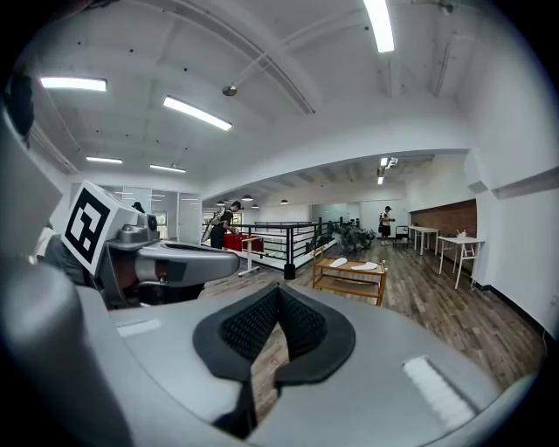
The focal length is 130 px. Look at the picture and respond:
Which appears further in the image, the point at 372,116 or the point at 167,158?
the point at 167,158

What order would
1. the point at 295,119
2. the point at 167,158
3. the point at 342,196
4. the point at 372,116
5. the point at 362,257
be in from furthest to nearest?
the point at 342,196 → the point at 167,158 → the point at 362,257 → the point at 295,119 → the point at 372,116

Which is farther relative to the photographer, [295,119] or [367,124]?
[295,119]

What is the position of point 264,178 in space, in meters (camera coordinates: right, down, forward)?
(-0.385, -0.977, 3.130)

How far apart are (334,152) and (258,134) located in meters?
2.279

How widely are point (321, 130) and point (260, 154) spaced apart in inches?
65.97

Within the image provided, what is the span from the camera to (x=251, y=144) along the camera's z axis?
3.467 m

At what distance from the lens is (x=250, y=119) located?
2824 millimetres

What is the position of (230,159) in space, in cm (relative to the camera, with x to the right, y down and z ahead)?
(-171.1, -203.4, 415.2)

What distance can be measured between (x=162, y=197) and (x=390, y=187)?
31.961ft

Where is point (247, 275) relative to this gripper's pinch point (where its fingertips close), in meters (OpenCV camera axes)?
(-0.650, 1.108, 2.407)

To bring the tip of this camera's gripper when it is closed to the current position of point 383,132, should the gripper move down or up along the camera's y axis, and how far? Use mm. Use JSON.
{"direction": "up", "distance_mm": 1452}

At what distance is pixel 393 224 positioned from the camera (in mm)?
5026

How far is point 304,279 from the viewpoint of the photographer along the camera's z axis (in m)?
2.292

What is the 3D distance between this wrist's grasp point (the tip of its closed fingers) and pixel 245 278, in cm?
261.0

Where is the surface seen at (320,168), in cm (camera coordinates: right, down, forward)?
(79.9, -98.3, 241.5)

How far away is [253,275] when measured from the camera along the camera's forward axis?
8.313 ft

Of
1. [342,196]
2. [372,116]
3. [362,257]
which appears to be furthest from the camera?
[342,196]

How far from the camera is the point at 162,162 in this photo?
3.932m

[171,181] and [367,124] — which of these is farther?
[171,181]

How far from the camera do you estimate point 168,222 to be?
430.3 centimetres

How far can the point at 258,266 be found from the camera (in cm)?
288.9

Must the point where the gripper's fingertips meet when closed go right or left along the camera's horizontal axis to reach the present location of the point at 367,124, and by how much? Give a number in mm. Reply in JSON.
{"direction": "right", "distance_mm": 1502}

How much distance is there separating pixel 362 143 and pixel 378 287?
2114mm

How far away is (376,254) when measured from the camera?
3.497 meters

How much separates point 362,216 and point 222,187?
6412 millimetres

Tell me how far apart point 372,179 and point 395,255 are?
390.8 cm
